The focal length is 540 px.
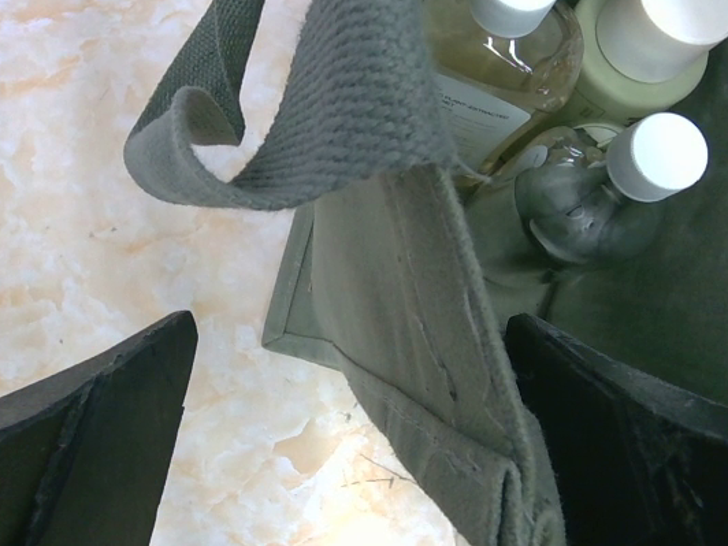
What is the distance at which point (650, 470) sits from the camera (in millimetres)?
78

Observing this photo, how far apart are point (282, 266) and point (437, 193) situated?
0.270 metres

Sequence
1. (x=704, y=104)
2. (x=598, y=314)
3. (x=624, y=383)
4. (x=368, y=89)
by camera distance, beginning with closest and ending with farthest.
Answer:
(x=368, y=89) < (x=624, y=383) < (x=704, y=104) < (x=598, y=314)

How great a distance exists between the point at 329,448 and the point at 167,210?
183 millimetres

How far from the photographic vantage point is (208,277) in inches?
13.34

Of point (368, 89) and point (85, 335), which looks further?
point (85, 335)

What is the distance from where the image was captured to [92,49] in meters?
0.350

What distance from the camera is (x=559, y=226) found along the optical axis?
9.51 inches

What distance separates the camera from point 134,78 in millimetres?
350

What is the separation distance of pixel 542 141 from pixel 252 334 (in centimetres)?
20.3

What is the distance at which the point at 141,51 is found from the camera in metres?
0.353

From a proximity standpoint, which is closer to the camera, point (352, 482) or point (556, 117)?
point (556, 117)

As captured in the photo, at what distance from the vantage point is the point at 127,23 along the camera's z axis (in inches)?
13.96

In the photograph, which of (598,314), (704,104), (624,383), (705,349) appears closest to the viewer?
(624,383)

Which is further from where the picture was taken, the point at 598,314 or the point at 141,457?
the point at 598,314

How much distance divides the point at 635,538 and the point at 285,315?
0.272m

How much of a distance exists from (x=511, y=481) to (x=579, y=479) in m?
0.028

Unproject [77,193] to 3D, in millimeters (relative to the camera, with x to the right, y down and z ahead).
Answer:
(-186, -51, 338)

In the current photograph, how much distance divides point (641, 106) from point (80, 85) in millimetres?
337

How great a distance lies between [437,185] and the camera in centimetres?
7.9

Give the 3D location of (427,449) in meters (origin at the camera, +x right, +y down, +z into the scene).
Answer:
(0.013, 0.036, 0.110)

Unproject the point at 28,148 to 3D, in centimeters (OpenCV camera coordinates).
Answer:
(-22.0, -8.2, 33.8)

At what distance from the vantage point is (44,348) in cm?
32.5
